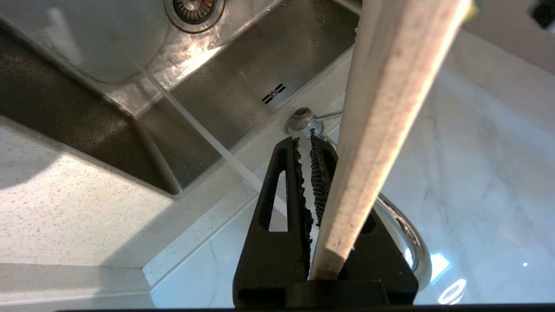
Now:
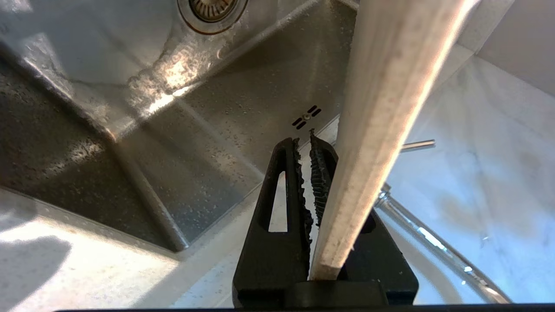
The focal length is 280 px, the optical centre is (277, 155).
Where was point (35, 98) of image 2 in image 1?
[76, 91]
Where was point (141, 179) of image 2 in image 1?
[152, 145]
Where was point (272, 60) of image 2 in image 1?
[250, 48]
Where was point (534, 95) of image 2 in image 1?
[506, 62]
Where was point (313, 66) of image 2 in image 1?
[282, 51]
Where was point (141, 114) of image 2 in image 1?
[152, 98]
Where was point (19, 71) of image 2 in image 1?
[67, 74]
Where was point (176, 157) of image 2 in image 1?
[176, 129]
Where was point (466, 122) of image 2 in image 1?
[430, 91]
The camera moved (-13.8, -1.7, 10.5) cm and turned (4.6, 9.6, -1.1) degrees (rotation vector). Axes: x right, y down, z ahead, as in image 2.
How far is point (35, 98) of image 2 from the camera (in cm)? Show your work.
Same point in image 1: (76, 91)
Lens distortion: small
Corrected for the turn = (76, 91) rotated by (-4.6, -9.6, 1.1) degrees = (0, 102)
Parallax in x = 0 - 35 = -35 px
Pixels from centre = 0 - 277 = -277 px
Depth = (focal length * move right - pixels from centre * move ahead) / parallax = (280 * (-13.8) - (-277) * 10.5) / (-35) = (-3864 - (-2908.5)) / (-35) = -955.5 / (-35) = 27.3 cm
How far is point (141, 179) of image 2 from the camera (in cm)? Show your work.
Same point in image 1: (152, 145)
Lens distortion: small
Corrected for the turn = (152, 145) rotated by (-4.6, -9.6, 1.1) degrees = (91, 165)
Parallax in x = 91 - 141 = -50 px
Pixels from centre = 91 - 277 = -186 px
Depth = (focal length * move right - pixels from centre * move ahead) / parallax = (280 * (-13.8) - (-186) * 10.5) / (-50) = (-3864 - (-1953)) / (-50) = -1911 / (-50) = 38.2 cm
